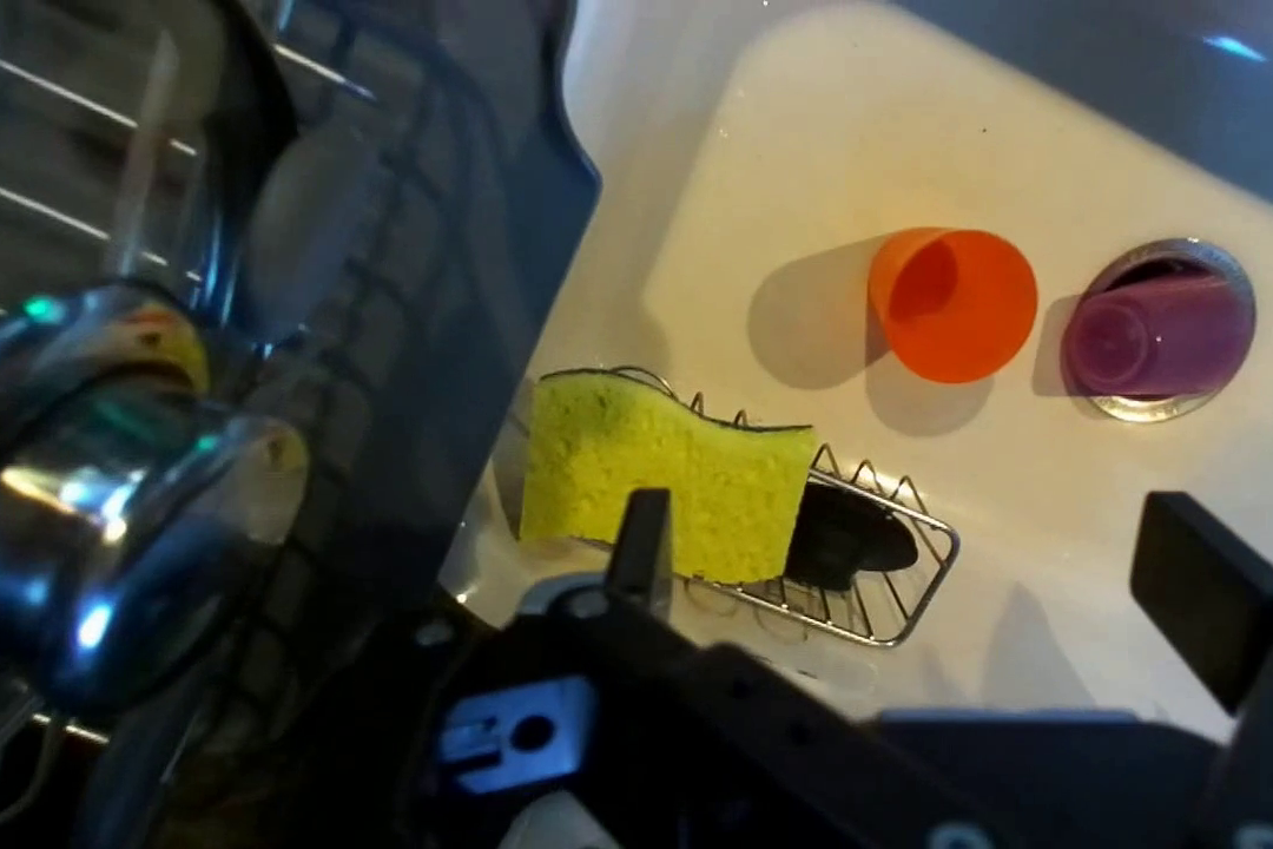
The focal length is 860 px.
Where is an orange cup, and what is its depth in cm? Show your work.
Pixel: (949, 275)
Edge pixels: (953, 230), (953, 382)
Apparent size = 382 - 230 = 152 px
True size: about 7.5 cm
Depth = focal length * true size / apparent size = 860 * 7.5 / 152 = 42.4 cm
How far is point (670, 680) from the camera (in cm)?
9.2
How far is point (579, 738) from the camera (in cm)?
11.5
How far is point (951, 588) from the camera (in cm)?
55.1
